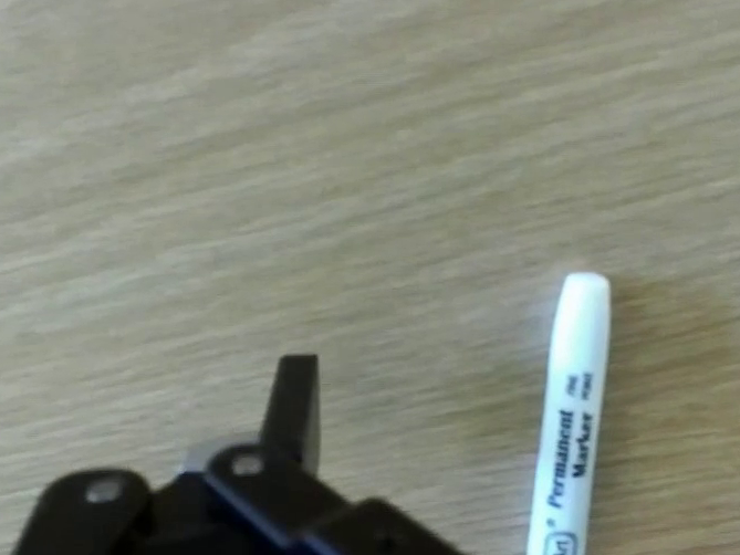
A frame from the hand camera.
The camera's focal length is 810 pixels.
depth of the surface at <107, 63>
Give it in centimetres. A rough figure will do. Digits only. 15
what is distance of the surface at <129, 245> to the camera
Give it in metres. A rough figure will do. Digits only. 0.17
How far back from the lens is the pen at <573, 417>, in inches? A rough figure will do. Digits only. 7
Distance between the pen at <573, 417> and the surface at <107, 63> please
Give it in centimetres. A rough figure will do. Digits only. 12
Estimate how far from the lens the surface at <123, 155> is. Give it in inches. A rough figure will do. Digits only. 6
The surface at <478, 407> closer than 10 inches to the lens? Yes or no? yes
